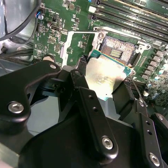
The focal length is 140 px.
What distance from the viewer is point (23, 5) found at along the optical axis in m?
0.223

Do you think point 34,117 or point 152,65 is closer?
point 34,117

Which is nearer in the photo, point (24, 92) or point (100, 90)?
point (24, 92)

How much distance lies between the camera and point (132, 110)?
4.47 inches

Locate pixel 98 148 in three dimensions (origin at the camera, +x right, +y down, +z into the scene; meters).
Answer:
(0.007, 0.028, 0.060)

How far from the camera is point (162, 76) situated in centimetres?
26.2

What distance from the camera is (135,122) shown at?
3.83 inches

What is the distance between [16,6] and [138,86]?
26.1cm

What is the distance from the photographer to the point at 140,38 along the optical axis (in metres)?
0.222

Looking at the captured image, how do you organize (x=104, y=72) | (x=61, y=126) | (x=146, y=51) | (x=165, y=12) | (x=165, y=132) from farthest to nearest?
(x=146, y=51) > (x=165, y=12) > (x=104, y=72) > (x=165, y=132) > (x=61, y=126)

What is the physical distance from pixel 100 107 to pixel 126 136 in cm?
2.4

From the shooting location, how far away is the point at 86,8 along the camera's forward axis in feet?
0.670

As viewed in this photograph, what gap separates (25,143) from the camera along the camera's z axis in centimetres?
6.2

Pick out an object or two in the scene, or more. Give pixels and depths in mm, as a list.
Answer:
- cpu (104, 75): 141 mm

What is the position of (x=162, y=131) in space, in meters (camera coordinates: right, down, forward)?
(0.059, 0.036, 0.099)

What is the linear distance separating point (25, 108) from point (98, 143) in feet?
0.125

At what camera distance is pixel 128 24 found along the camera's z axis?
0.688 feet

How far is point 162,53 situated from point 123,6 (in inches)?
4.25
